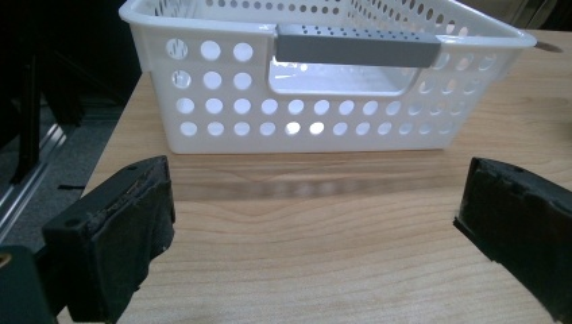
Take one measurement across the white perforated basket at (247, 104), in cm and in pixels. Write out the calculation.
Actual size ~ 19.4 cm
Edge pixels: (151, 76), (502, 76)
Size in pixels = 502 - 151 = 351 px
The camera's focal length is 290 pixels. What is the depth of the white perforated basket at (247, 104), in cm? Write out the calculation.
Distance = focal length * actual size / size in pixels = 290 * 19.4 / 351 = 16.0 cm
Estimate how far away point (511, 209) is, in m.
0.074
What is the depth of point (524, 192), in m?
0.070
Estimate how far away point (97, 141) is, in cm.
114.2
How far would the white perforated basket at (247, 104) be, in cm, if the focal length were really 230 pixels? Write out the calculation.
Distance = focal length * actual size / size in pixels = 230 * 19.4 / 351 = 12.7 cm
